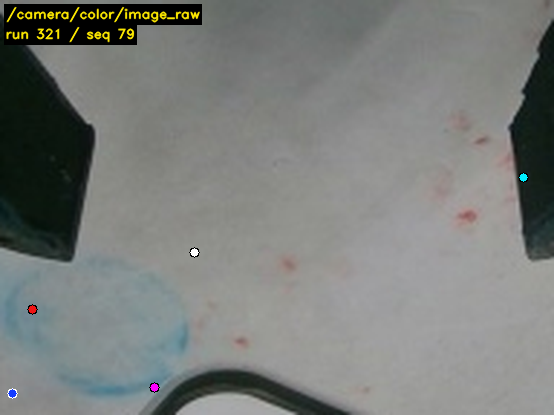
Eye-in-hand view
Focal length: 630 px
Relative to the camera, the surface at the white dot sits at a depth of 155 mm.
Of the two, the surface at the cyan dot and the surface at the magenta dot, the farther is the surface at the magenta dot.
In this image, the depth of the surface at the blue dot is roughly 181 mm.
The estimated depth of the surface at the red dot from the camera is 165 mm.
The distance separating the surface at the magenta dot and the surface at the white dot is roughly 50 mm.
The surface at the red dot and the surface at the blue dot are 32 mm apart.
